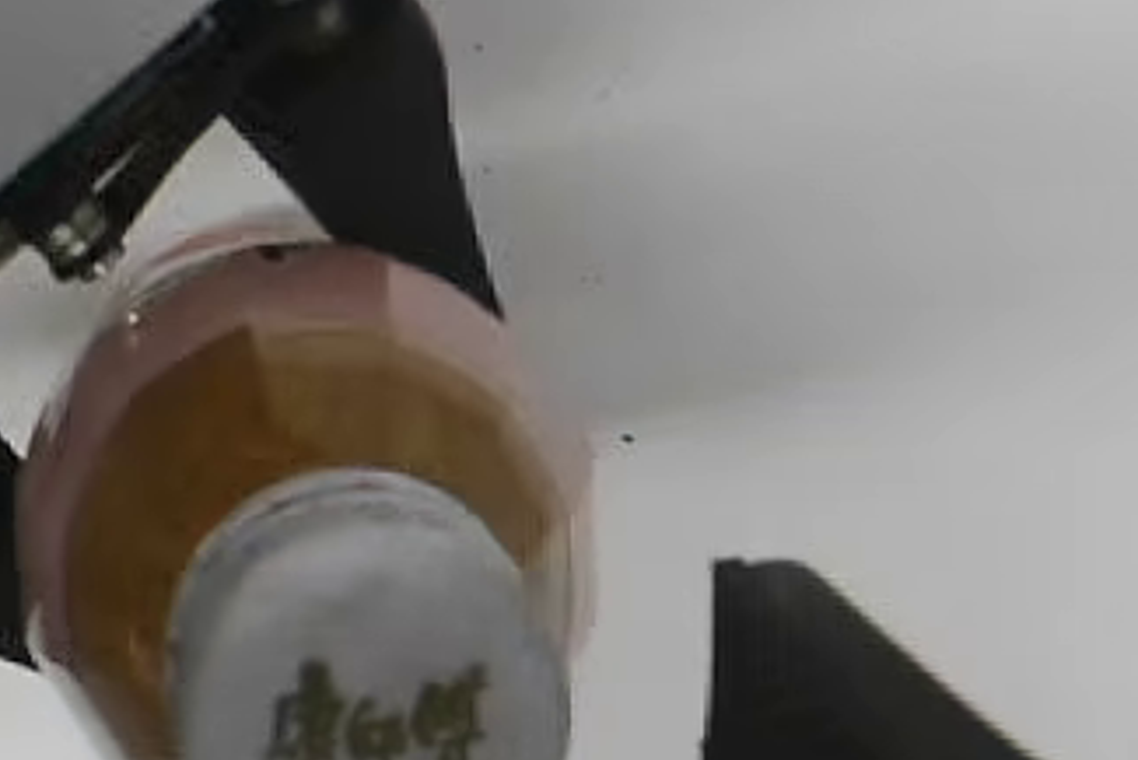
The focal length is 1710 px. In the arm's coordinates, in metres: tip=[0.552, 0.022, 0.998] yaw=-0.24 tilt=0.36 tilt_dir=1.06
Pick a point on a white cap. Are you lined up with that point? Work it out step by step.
White cap: at (372, 695)
Spot straight below the gripper: (345, 699)
Gap right in the picture: about 0.000 m
Gap up in the picture: about 0.006 m
Picture right, in the arm's axes = (cos(yaw), sin(yaw)) = (cos(-0.24), sin(-0.24)) = (0.971, -0.238)
Picture up, in the arm's axes = (-sin(yaw), cos(yaw)) = (0.238, 0.971)
Move = gap right * picture right + gap up * picture up = 0.000 * (0.971, -0.238) + 0.006 * (0.238, 0.971) = (0.001, 0.006) m
New position = tip + move = (0.552, 0.022) + (0.001, 0.006) = (0.553, 0.028) m
Length of the move = sqrt(0.001^2 + 0.006^2) = 0.006 m
Lined up (within 0.02 m)? 0.006 < 0.02, so yes
